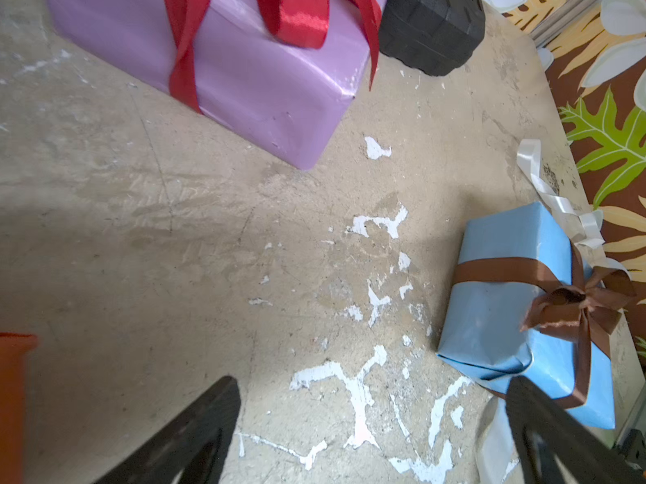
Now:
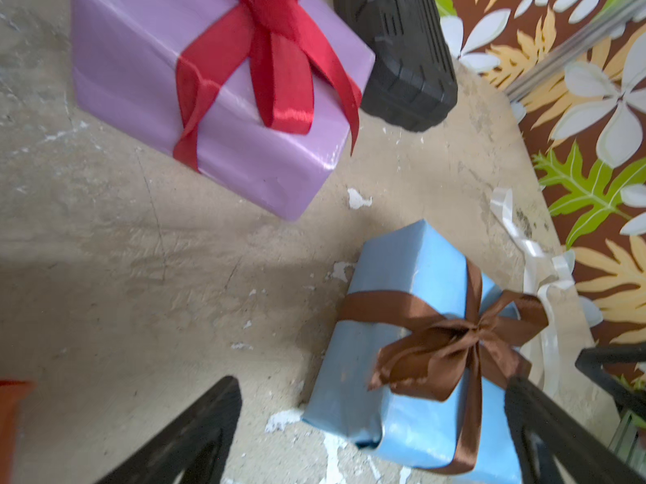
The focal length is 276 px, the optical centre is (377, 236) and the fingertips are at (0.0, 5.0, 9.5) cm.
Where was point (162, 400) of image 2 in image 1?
[180, 356]
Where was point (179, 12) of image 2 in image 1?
out of view
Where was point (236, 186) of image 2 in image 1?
[243, 128]
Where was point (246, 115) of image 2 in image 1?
[248, 25]
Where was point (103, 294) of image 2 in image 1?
[106, 245]
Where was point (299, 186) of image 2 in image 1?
[314, 123]
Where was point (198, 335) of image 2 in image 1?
[213, 290]
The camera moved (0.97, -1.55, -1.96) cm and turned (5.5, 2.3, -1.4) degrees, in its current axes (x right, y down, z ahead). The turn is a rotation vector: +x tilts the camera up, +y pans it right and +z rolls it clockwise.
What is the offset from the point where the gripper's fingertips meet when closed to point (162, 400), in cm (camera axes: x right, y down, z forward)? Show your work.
In image 1: (180, 356)
Lens distortion: small
With the camera's turn undone = (180, 356) rotated by (-5.5, -2.3, 1.4) degrees = (149, 388)
Disparity in x = 149 - 162 = -13 px
Pixels from centre = 149 - 377 = -228 px
Depth = (focal length * move right - pixels from centre * move ahead) / disparity = (276 * 0.97 - (-228) * (-1.96)) / (-13) = (267.72 - 446.88) / (-13) = -179.16 / (-13) = 13.8 cm
Right of the camera ~ -10.8 cm
Down from the camera ~ 7.7 cm
Offset = (right, down, depth) - fingertips = (-10.8, 7.7, 13.8) - (0.0, 5.0, 9.5) = (-10.8, 2.7, 4.3) cm
Is that point where the fingertips would close? no
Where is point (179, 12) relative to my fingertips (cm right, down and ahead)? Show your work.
In image 1: out of view, so can't triangulate
Estimated depth ~ 13.2 cm
Right of the camera ~ -9.5 cm
Down from the camera ~ -10.1 cm
Offset = (right, down, depth) - fingertips = (-9.5, -10.1, 13.2) - (0.0, 5.0, 9.5) = (-9.5, -15.1, 3.7) cm
Is that point where the fingertips would close? no
